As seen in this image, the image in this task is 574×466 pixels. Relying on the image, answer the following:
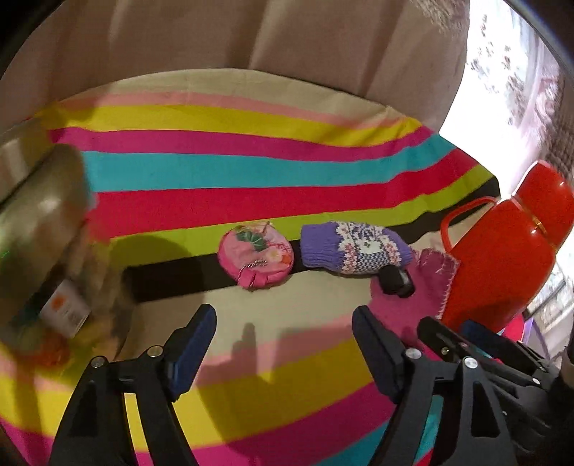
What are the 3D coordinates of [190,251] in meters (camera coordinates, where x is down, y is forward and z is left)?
(0.006, 0.217, 0.097)

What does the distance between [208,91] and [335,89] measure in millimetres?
268

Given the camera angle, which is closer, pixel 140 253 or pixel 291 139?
pixel 140 253

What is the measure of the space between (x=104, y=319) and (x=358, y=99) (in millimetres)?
555

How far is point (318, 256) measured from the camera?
21.8 centimetres

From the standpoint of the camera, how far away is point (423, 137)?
428 mm

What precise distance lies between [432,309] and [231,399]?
0.223 metres

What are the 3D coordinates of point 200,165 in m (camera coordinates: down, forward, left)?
(-0.119, 0.292, 0.123)

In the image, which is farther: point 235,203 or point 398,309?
point 235,203

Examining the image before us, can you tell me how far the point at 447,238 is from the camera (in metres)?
0.252

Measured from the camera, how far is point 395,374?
0.206 ft

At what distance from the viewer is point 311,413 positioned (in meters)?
0.133

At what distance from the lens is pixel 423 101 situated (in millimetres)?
396

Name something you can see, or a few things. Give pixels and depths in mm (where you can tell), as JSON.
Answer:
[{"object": "pink pouch", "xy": [255, 255], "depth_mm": 206}, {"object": "jar", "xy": [40, 229]}]

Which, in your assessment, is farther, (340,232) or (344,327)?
(340,232)

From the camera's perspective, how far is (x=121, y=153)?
23.3cm

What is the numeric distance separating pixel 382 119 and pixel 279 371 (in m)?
0.554

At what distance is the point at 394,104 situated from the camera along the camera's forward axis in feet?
1.418
